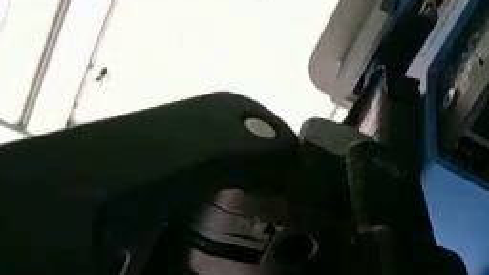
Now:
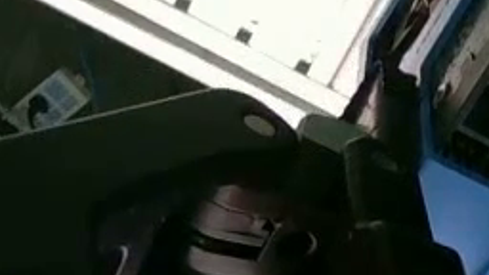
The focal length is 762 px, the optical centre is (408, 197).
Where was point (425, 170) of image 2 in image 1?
moved
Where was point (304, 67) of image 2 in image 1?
hidden
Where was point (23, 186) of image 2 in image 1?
on the gripper
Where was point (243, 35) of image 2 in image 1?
hidden
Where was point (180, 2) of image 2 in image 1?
hidden
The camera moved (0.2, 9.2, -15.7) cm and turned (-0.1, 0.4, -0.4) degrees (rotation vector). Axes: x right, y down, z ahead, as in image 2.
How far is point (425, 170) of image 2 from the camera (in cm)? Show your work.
Same point in image 1: it moved, so can't triangulate
Depth: about 11.7 cm
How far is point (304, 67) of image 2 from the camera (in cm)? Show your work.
Same point in image 1: hidden, so can't triangulate
Depth: about 47.1 cm
